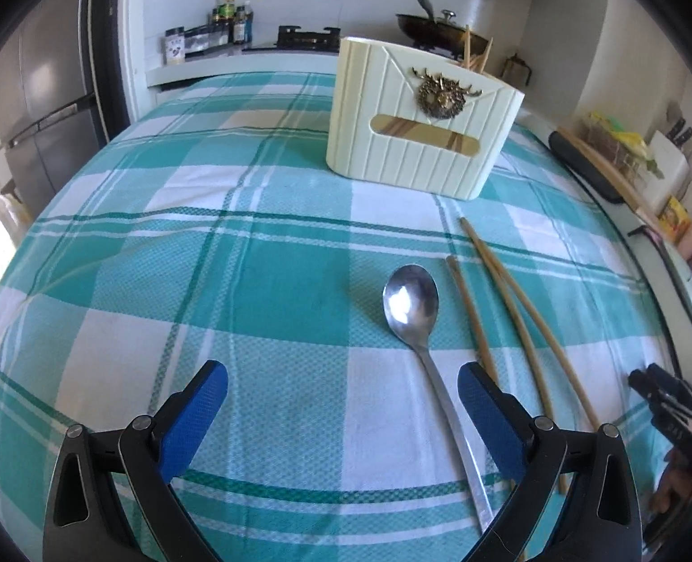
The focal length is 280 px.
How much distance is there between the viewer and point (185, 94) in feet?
1.324

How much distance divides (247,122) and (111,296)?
0.279m

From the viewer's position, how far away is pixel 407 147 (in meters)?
0.211

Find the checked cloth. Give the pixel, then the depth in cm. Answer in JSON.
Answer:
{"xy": [164, 267], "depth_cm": 15.6}

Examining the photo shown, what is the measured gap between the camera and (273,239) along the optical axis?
18.4cm

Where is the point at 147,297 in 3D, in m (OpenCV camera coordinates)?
(-0.124, 0.010, 0.141)

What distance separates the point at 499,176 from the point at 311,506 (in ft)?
1.280

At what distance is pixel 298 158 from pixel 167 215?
0.137 metres

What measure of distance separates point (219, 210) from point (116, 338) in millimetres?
122

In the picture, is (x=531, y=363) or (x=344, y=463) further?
(x=531, y=363)

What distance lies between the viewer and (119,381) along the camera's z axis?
10.7 centimetres

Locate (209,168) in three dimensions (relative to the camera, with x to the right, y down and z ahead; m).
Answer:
(-0.132, -0.110, 0.230)

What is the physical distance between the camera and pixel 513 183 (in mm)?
308

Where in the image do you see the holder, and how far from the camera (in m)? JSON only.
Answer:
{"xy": [422, 123], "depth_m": 0.192}

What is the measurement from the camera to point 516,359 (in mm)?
150

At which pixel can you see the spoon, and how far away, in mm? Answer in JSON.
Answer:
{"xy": [413, 302], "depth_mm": 146}

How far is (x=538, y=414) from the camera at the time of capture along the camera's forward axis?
0.127m

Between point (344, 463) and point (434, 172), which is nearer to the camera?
point (344, 463)

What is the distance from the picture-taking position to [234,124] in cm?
29.9

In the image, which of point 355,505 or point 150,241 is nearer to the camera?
point 355,505
